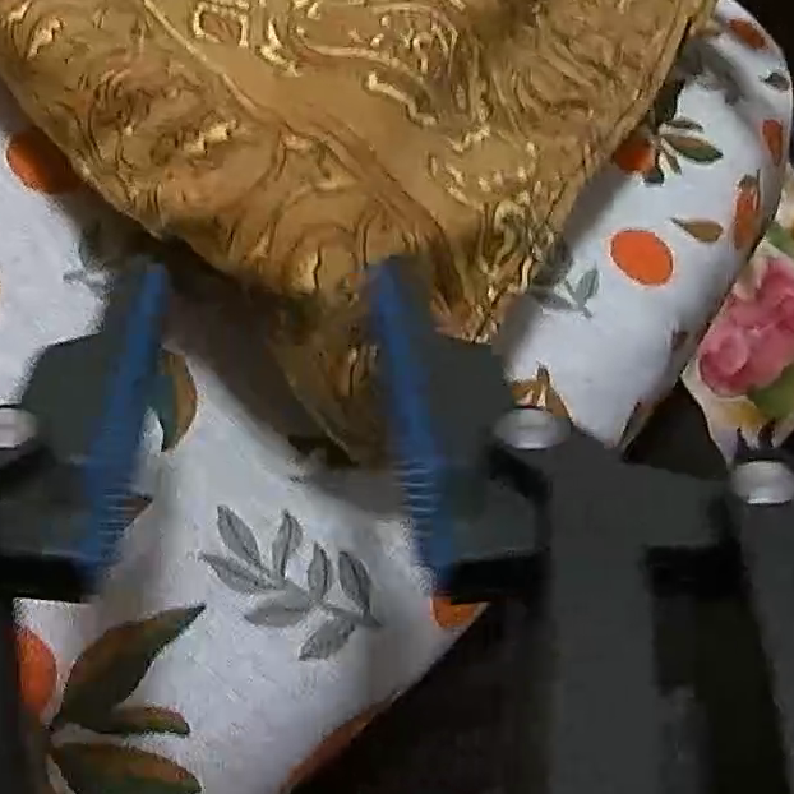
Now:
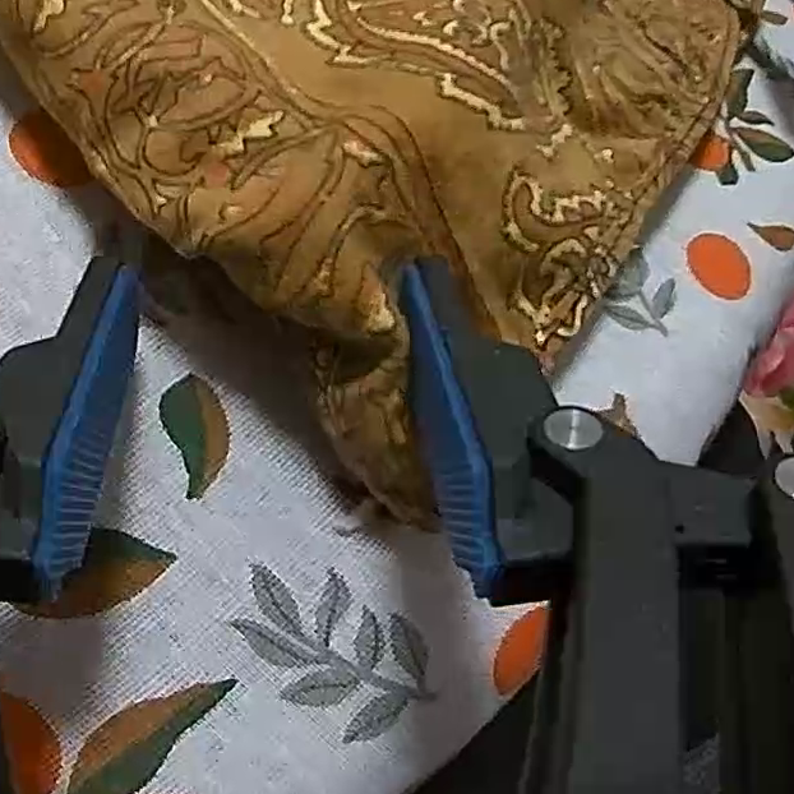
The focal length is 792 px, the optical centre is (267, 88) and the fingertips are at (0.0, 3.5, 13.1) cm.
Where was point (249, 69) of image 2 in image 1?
[209, 85]
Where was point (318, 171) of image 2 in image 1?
[264, 163]
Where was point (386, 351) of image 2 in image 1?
[318, 312]
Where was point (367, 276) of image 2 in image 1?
[299, 244]
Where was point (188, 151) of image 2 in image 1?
[158, 153]
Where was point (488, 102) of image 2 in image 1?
[409, 101]
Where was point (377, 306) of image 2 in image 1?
[304, 270]
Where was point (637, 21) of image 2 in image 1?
[561, 34]
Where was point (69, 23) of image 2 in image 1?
[57, 51]
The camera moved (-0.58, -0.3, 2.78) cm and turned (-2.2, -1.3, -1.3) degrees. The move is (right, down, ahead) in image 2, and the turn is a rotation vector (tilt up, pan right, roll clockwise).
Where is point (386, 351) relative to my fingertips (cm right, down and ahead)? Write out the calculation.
Same point in image 1: (318, 312)
Lens distortion: small
Corrected for the turn = (318, 312) rotated by (2.2, 1.3, 1.3) degrees = (331, 281)
Shift in y = 281 - 351 = -70 px
Pixels from centre = 281 - 88 = 193 px
Depth = (focal length · move down - pixels from centre · move ahead) / shift = (792 · (-0.3) - 193 · 2.78) / (-70) = (-237.6 - 536.54) / (-70) = -774.14 / (-70) = 11.1 cm
Right of the camera ≈ 1.8 cm
Down from the camera ≈ 3.9 cm
From the fingertips = (right, down, depth) - fingertips = (1.8, 3.9, 11.1) - (0.0, 3.5, 13.1) = (1.8, 0.4, -2.0) cm
Between the fingers? yes
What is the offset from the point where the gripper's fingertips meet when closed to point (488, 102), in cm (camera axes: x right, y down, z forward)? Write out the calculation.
Same point in image 1: (409, 101)
Lens distortion: small
Corrected for the turn = (409, 101) rotated by (2.2, 1.3, 1.3) degrees = (428, 74)
Shift in x = 428 - 488 = -60 px
Pixels from centre = 428 - 267 = 161 px
Depth = (focal length · move right - pixels from centre · move ahead) / shift = (792 · (-0.58) - 161 · 2.78) / (-60) = (-459.36 - 447.58) / (-60) = -906.94 / (-60) = 15.1 cm
Right of the camera = (x - centre x) · depth / focal length = (488 - 267) · 15.1 / 792 = 4.2 cm
Down from the camera = (y - centre y) · depth / focal length = (102 - 88) · 15.1 / 792 = 0.3 cm
From the fingertips = (right, down, depth) - fingertips = (4.2, 0.3, 15.1) - (0.0, 3.5, 13.1) = (4.2, -3.2, 2.0) cm
Between the fingers? no
